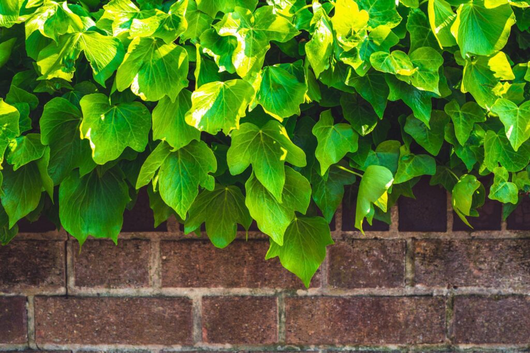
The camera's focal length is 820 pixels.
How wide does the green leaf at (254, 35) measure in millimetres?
71 millimeters
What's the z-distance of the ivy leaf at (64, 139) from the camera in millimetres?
1005 millimeters
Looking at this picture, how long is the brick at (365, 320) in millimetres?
230 millimeters
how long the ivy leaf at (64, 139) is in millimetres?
95 millimeters
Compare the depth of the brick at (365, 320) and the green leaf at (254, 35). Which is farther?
the brick
